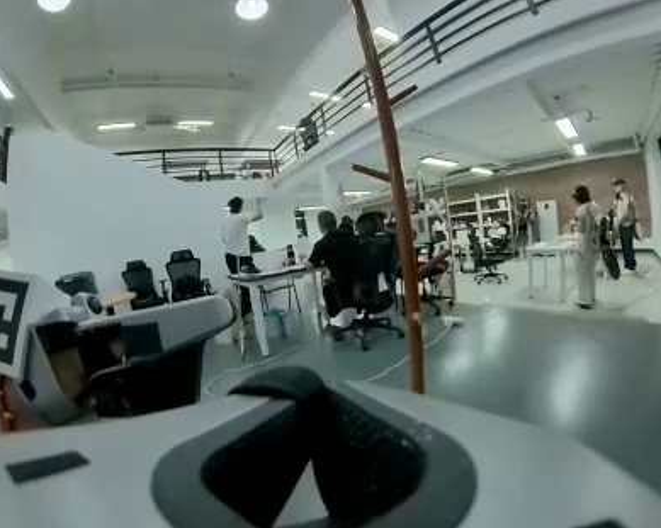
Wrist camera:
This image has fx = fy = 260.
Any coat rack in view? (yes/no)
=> yes
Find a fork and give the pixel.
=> I don't see a fork.
